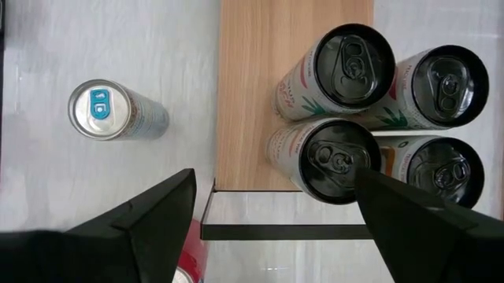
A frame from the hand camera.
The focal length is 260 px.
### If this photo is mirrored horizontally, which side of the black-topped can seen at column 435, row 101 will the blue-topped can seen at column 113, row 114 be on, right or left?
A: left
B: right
B

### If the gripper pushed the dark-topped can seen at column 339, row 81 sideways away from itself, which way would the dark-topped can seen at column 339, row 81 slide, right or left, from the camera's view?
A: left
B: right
B

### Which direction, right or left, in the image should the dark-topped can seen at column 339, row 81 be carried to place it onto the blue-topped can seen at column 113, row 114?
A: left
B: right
A

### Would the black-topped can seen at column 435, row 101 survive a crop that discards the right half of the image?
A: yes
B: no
B

